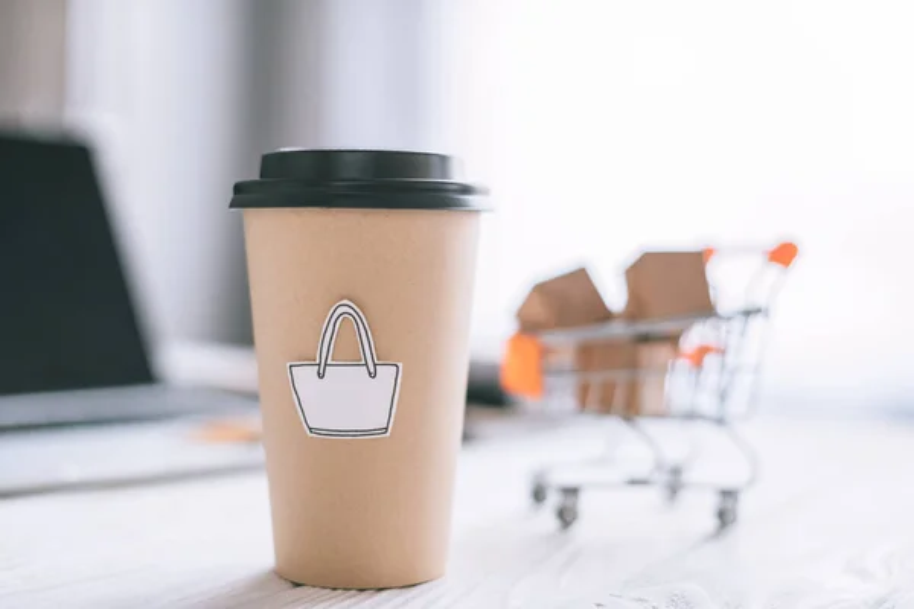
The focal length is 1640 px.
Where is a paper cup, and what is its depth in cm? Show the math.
Position in the image: (360, 358)
Edges: (357, 151), (363, 586)
Span in the image = √((363 − 357)² + (586 − 151)²) = 435 px
Physical span ≈ 15.5 cm
Distance = focal length × physical span ÷ span in the image = 1640 × 15.5 ÷ 435 = 58.4 cm
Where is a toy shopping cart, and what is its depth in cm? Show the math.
Position in the image: (678, 373)
Edges: (532, 483), (797, 251)
Span in the image = √((797 − 532)² + (483 − 251)²) = 352 px
Physical span ≈ 15.2 cm
Distance = focal length × physical span ÷ span in the image = 1640 × 15.2 ÷ 352 = 70.8 cm
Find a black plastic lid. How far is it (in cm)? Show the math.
Position in the image: (357, 183)
Edges: (238, 183), (485, 192)
Span in the image = √((485 − 238)² + (192 − 183)²) = 247 px
Physical span ≈ 8.6 cm
Distance = focal length × physical span ÷ span in the image = 1640 × 8.6 ÷ 247 = 57.1 cm
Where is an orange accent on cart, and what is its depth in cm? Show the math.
Position in the image: (523, 366)
Edges: (523, 334), (523, 396)
Span in the image = 396 − 334 = 62 px
Physical span ≈ 2.8 cm
Distance = focal length × physical span ÷ span in the image = 1640 × 2.8 ÷ 62 = 74.1 cm
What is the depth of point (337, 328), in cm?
57.4
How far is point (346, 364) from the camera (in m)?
0.576
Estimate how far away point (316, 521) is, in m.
0.584
